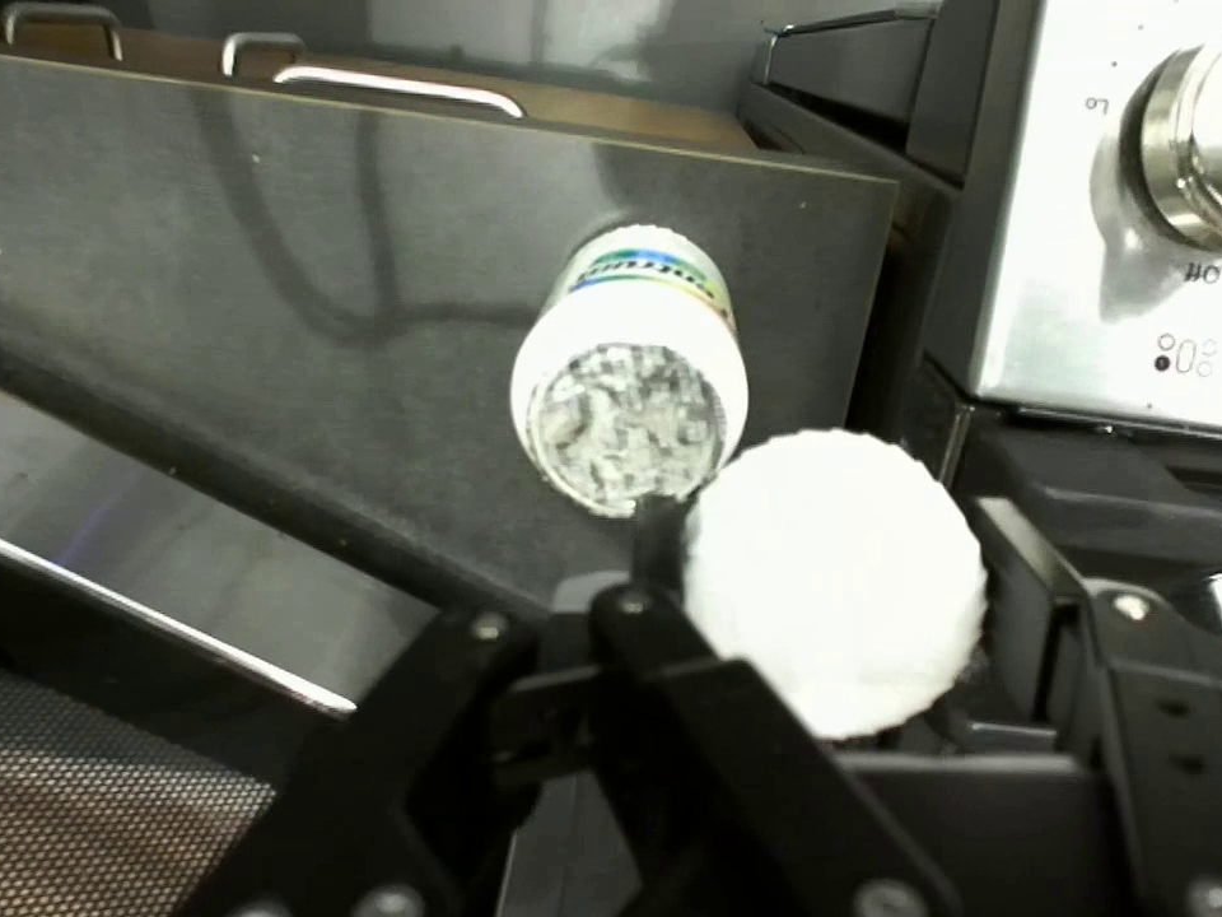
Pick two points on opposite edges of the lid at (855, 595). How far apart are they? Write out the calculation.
Actual size ≈ 5.4 cm
Edge pixels: (727, 466), (948, 688)
Size in pixels = √((948 − 727)² + (688 − 466)²) = 313 px
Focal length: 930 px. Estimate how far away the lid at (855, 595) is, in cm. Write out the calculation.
Distance = focal length × actual size / size in pixels = 930 × 5.4 / 313 = 16.0 cm
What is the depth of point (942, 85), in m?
0.279
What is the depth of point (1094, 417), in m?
0.217
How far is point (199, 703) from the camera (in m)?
0.265
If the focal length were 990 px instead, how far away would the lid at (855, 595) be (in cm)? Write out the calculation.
Distance = focal length × actual size / size in pixels = 990 × 5.4 / 313 = 17.1 cm
